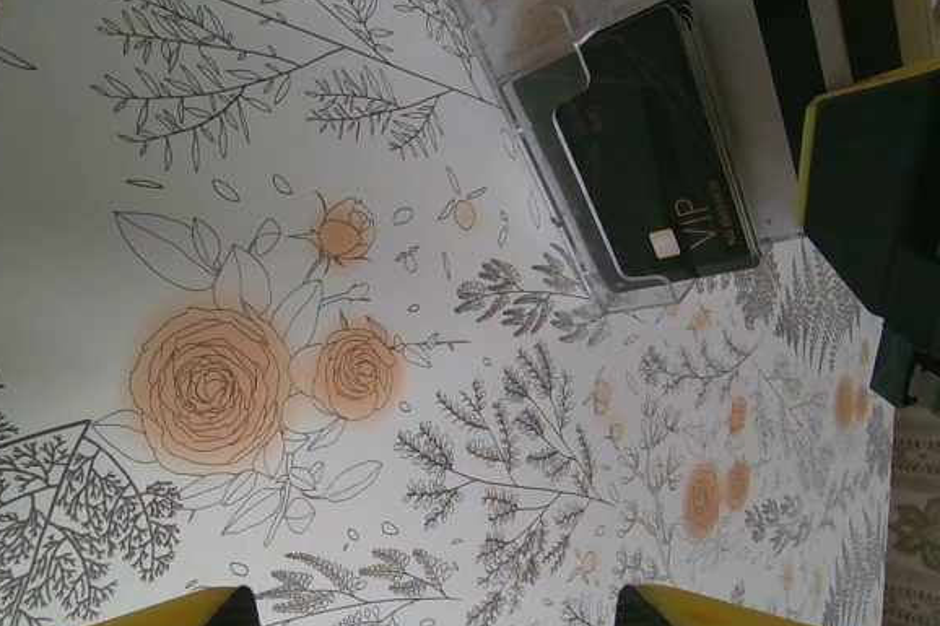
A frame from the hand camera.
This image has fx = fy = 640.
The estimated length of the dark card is 82 mm.
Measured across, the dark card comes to 45 mm.
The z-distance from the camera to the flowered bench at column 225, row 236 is 154 mm.
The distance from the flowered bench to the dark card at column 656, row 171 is 130 mm.
